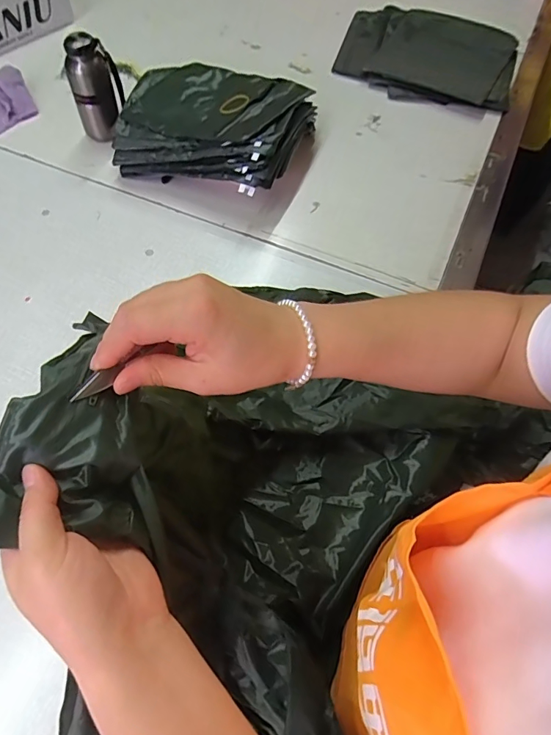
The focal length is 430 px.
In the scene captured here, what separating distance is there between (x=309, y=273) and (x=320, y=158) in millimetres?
279

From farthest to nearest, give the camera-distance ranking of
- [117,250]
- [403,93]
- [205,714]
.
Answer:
[403,93], [117,250], [205,714]

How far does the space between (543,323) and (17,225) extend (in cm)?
80.6

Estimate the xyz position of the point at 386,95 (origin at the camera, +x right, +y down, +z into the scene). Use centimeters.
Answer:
(23.0, -58.0, 99.0)

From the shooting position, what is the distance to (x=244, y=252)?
75.1 cm

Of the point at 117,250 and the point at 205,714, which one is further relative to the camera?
the point at 117,250

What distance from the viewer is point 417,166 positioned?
894 millimetres

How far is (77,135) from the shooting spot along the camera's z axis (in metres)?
0.867

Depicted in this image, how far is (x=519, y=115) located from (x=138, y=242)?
871mm

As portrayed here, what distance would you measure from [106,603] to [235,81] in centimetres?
100.8

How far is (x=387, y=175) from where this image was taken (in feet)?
2.872

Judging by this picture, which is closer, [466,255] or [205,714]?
[205,714]

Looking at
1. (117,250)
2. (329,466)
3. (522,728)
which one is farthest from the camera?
(117,250)

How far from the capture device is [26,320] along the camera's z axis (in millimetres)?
643

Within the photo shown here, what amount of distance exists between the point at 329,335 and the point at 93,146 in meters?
0.820

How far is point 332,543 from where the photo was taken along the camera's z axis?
0.513 meters

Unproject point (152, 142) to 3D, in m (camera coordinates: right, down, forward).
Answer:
(-0.227, -0.406, 0.786)

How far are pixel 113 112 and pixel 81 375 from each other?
2.601 feet

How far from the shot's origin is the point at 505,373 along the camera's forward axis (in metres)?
0.335

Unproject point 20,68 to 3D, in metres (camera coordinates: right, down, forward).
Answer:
(-0.552, -0.642, 0.916)

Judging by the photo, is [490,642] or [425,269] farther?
[425,269]

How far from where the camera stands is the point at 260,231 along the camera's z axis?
0.771 meters

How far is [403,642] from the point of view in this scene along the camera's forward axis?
23.3 centimetres
